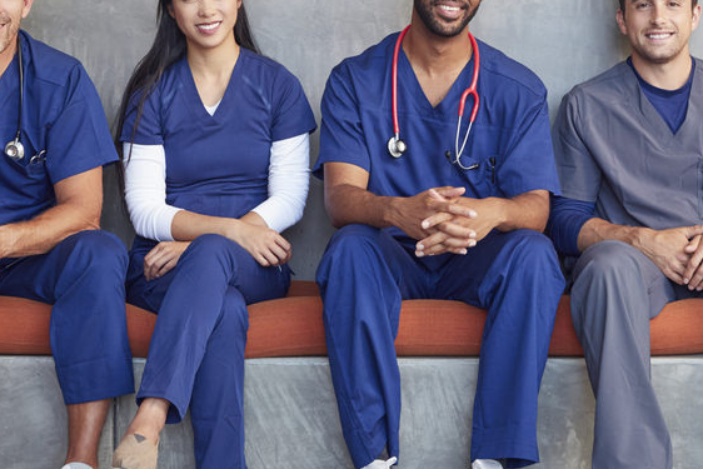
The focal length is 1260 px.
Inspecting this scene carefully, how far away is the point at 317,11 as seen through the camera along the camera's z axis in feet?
11.0

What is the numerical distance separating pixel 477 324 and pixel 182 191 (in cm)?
80

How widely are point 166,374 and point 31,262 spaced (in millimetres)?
533

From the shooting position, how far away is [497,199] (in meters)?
2.69

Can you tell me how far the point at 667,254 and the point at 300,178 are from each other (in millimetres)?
855

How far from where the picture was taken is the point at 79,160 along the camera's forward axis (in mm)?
2791

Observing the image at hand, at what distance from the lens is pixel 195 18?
9.63 ft

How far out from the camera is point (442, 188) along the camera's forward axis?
2.72 metres

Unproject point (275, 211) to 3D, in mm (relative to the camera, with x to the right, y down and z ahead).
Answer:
(-171, -51, 2861)

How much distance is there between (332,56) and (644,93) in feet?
2.85

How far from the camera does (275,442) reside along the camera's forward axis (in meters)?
2.60

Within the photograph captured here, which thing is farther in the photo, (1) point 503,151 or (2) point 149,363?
(1) point 503,151

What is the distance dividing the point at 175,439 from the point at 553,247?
2.89ft

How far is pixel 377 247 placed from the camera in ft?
8.38

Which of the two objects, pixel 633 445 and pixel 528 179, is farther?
pixel 528 179

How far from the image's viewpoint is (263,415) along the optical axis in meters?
2.60

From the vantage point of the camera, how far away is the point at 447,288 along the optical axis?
2.74m

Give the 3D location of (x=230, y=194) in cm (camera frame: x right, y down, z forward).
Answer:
(-28, -9, 293)

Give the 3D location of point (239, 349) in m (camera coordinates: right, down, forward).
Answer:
(-0.22, 0.23, 2.49)

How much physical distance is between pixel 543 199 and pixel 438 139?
0.93 ft
